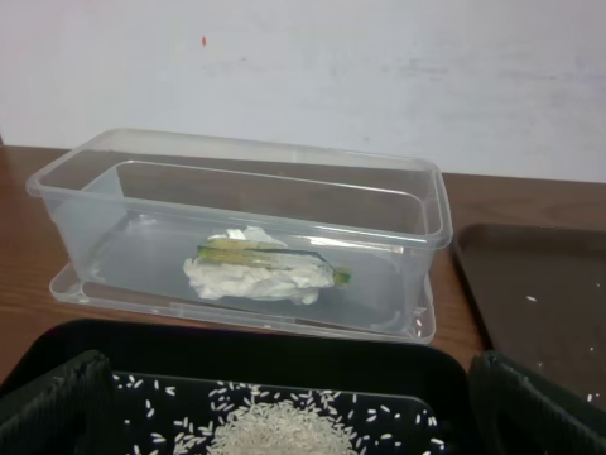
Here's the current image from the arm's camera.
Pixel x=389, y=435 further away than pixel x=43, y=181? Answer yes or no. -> no
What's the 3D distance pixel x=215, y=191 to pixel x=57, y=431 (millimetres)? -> 346 millimeters
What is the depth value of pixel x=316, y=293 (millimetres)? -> 310 millimeters
